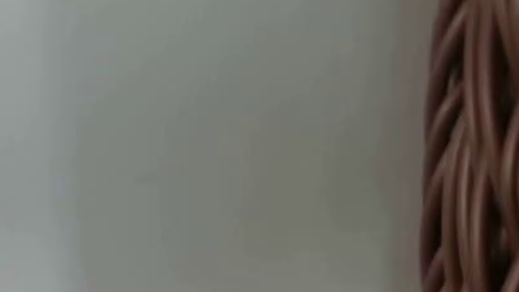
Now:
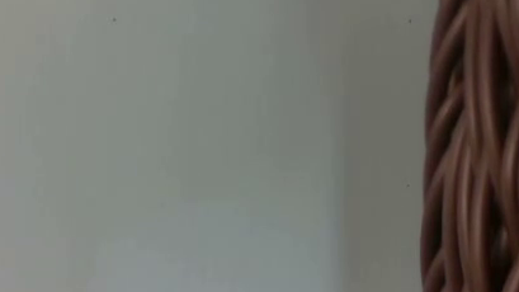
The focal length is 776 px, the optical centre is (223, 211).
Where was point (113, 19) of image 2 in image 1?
[126, 172]
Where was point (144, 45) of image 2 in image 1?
[169, 205]
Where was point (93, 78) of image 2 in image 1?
[94, 255]
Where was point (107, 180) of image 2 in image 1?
out of view
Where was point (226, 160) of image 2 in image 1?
out of view
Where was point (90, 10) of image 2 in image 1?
[93, 161]
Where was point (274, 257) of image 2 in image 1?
out of view
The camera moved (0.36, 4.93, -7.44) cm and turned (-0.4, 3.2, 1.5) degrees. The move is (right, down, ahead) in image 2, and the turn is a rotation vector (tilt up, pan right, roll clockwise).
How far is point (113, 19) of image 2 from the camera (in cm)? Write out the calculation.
In image 1: (126, 172)
Lens distortion: small
With the camera's turn undone = (126, 172) rotated by (0.4, -3.2, -1.5) degrees = (81, 169)
Disparity in y = 169 − 19 = 150 px
Pixels from centre = 169 − 211 = -42 px
Depth = (focal length × move down − pixels from centre × move ahead) / disparity = (776 × 4.93 − (-42) × (-7.44)) / 150 = (3825.68 − 312.48) / 150 = 3513.2 / 150 = 23.4 cm
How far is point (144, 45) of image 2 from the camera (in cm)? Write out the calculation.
In image 1: (169, 205)
Lens distortion: small
With the camera's turn undone = (169, 205) rotated by (0.4, -3.2, -1.5) degrees = (125, 202)
Disparity in y = 202 − 45 = 157 px
Pixels from centre = 202 − 211 = -9 px
Depth = (focal length × move down − pixels from centre × move ahead) / disparity = (776 × 4.93 − (-9) × (-7.44)) / 157 = (3825.68 − 66.96) / 157 = 3758.72 / 157 = 23.9 cm
